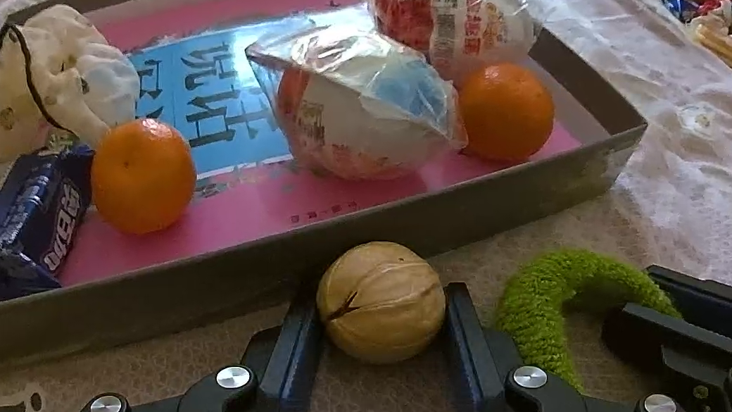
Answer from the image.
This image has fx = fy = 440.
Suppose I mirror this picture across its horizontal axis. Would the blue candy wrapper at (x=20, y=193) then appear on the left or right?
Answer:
Left
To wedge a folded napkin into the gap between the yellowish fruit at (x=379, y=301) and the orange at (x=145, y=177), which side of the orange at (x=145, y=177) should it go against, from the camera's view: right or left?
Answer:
Right
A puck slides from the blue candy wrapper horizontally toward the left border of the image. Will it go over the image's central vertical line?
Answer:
No
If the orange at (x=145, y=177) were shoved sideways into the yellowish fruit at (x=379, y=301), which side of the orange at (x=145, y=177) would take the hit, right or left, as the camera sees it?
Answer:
Right
